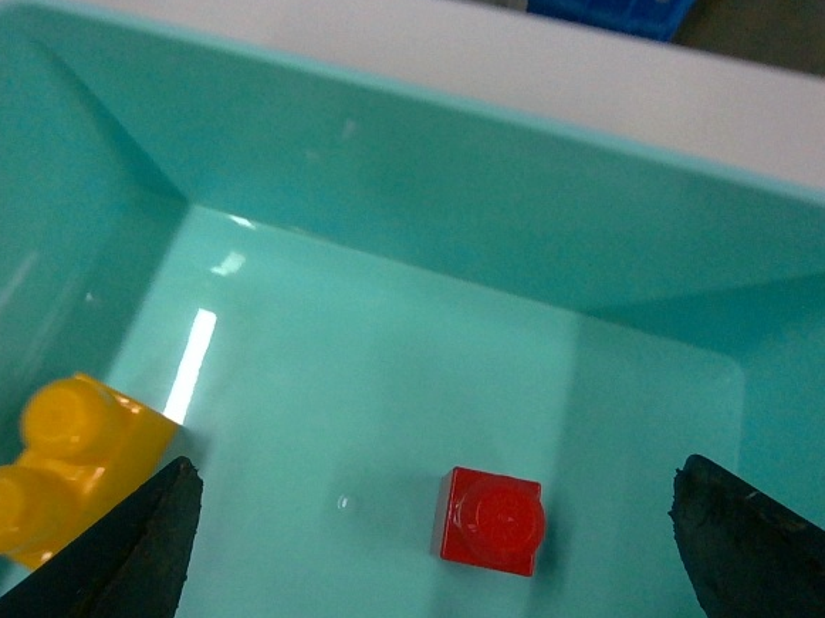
### I need to point straight at the red block at (493, 520). How much left/right, how much up/down, in m? Tell me briefly.
Approximately 0.026 metres to the right and 0.067 metres down.

### What's the left-right separation from the fingertips to the yellow-orange two-stud brick at (50, 463), in m? Tell me briefly.
Around 0.119 metres to the left.

### How much further along its pointing direction must the tool tip go to reach the level of the red block at (493, 520), in m? Tell me briefly.
0.048 metres ahead.

